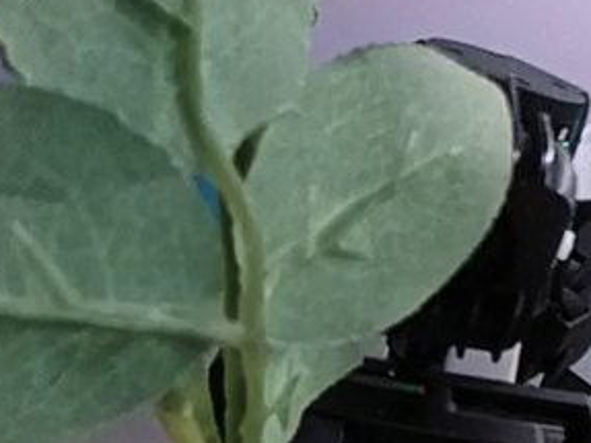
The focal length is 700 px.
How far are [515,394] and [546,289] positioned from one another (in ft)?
0.147

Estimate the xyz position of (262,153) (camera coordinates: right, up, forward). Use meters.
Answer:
(-0.003, 0.007, 0.071)

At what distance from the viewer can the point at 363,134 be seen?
0.250 ft

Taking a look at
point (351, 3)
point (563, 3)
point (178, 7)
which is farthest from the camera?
point (351, 3)

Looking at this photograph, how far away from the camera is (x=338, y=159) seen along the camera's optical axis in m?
0.075

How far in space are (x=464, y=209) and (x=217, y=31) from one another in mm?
36

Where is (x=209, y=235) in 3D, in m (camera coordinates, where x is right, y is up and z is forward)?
(-0.009, -0.001, 0.069)

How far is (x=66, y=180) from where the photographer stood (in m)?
0.062

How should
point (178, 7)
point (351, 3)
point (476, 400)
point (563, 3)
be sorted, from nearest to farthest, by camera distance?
point (178, 7)
point (476, 400)
point (563, 3)
point (351, 3)

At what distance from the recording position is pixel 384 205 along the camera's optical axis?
7.8 centimetres

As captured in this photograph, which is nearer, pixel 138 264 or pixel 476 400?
pixel 138 264

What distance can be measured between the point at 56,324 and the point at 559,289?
0.781 feet

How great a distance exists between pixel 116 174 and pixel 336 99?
2.5cm

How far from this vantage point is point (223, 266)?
0.070m

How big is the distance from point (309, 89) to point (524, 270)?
74 millimetres

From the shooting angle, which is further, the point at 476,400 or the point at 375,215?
the point at 476,400

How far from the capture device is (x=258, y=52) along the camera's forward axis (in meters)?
0.068

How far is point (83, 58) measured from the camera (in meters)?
0.063

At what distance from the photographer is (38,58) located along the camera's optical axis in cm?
6.2

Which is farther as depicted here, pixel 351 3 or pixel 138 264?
pixel 351 3

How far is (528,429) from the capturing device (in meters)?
0.154

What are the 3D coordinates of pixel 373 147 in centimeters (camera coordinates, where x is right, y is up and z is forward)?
(0.9, 0.8, 7.7)

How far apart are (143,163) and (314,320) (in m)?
0.026
